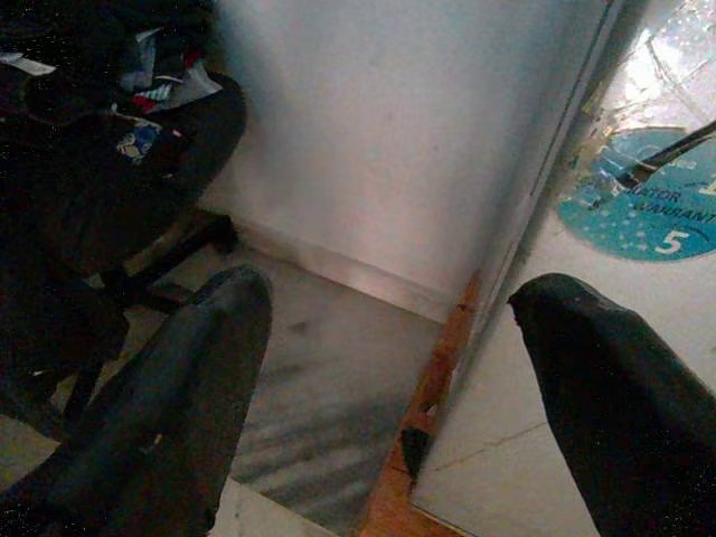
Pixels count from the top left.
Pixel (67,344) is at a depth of 19.7 in.
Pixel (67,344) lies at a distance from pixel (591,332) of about 22.2 in.
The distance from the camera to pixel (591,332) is 3.0 in.
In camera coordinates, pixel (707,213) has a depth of 7.3 in.
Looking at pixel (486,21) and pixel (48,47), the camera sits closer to pixel (48,47).
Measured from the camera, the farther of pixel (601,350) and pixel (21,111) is pixel (21,111).
